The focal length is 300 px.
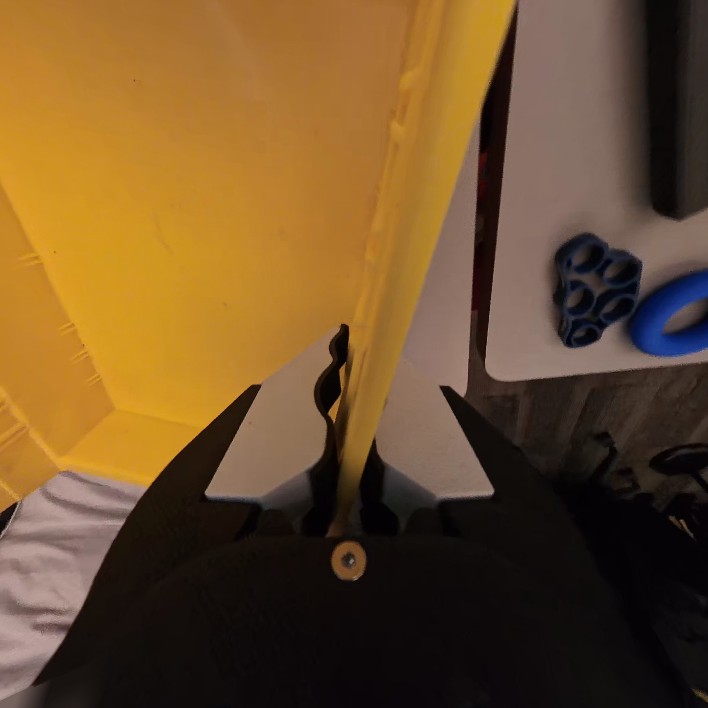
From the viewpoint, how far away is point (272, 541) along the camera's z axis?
0.174 ft

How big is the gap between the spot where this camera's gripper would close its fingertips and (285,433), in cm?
8.4

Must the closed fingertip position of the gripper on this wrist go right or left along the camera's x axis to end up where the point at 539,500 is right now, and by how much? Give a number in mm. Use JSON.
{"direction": "right", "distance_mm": 41}

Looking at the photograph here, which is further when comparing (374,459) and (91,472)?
(91,472)

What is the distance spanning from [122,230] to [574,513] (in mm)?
1912

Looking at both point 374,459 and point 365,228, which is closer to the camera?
point 374,459

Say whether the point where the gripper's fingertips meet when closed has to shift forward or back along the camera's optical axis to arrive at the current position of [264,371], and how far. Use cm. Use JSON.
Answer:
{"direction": "forward", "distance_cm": 3.3}

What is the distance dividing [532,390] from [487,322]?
1.171 metres

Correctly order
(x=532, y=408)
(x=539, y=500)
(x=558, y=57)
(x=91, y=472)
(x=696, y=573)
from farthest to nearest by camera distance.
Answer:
(x=532, y=408)
(x=696, y=573)
(x=91, y=472)
(x=558, y=57)
(x=539, y=500)

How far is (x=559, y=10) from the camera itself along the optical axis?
0.411ft

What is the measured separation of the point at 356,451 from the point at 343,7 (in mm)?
141

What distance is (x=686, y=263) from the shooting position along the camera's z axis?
0.192m

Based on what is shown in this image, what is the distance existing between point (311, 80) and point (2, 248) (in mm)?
172

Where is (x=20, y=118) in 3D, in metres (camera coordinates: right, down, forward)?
(-0.143, -0.101, 0.127)

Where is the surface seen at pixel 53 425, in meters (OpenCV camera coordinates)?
(-0.185, 0.044, 0.183)

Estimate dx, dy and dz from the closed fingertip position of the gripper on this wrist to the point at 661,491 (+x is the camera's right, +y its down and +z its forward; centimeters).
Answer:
(169.0, 76.9, 147.7)

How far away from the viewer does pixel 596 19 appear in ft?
0.415

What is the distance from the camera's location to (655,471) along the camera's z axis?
1483mm

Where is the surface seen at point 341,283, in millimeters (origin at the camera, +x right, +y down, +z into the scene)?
(-6, -35, 148)

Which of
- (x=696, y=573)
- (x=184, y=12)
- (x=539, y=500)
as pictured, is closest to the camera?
(x=539, y=500)

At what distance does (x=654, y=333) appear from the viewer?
8.28 inches

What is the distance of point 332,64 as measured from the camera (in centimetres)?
10.5

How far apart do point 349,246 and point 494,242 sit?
11.1 centimetres

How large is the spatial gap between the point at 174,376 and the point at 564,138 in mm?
263

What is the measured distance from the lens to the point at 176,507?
6.2 cm

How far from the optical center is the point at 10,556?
0.384m

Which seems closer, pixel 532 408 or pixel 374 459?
pixel 374 459
